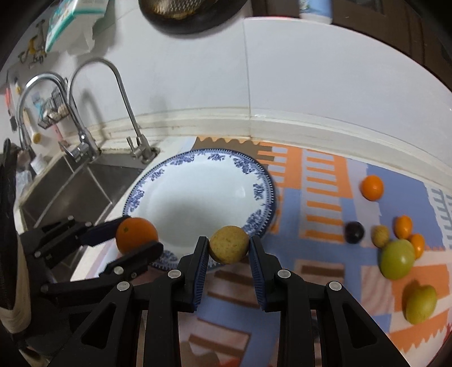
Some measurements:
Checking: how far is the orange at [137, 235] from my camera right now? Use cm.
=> 13.2
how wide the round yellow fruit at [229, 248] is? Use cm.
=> 2.6
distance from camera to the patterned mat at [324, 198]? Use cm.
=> 22.0
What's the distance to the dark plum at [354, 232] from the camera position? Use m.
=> 0.158
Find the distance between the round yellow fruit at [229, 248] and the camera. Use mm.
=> 106
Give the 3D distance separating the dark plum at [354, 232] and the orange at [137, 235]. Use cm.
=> 22.3
